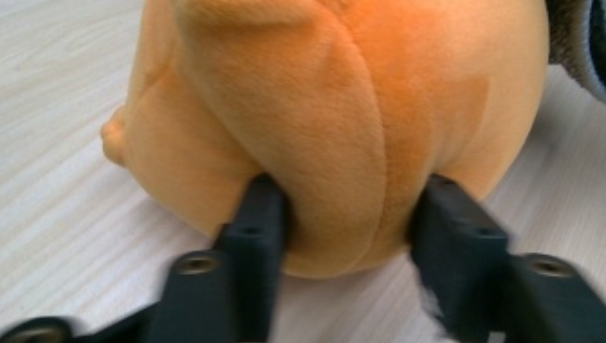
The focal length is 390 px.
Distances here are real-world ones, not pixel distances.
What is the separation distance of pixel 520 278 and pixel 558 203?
0.138 metres

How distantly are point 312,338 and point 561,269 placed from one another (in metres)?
0.088

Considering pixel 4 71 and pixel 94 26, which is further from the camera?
pixel 94 26

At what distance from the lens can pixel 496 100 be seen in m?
0.099

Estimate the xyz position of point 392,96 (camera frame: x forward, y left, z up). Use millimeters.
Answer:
(79, -18, 15)

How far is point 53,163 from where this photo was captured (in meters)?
0.171

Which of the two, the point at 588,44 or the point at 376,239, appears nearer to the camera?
the point at 376,239

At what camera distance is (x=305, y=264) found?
9.8 cm

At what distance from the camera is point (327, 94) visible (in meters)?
0.077

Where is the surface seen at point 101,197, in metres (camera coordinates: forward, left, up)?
(0.162, 0.082, -0.011)

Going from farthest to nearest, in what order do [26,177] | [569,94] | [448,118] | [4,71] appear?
[569,94]
[4,71]
[26,177]
[448,118]

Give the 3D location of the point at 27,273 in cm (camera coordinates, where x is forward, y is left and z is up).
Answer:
(14.1, 9.8, -3.6)

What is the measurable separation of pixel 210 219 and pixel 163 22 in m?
0.051

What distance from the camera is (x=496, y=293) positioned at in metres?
0.074

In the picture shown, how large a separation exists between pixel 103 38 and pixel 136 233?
133 mm

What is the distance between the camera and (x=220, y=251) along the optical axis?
74 mm

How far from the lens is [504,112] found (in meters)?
0.099

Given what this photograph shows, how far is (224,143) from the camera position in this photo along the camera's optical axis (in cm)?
9.2

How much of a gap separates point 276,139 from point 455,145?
4.2 cm

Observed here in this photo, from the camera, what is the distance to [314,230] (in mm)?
90

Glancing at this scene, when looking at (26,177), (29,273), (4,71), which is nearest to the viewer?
(29,273)

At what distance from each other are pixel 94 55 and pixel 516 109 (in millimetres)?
211

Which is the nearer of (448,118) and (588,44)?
(448,118)
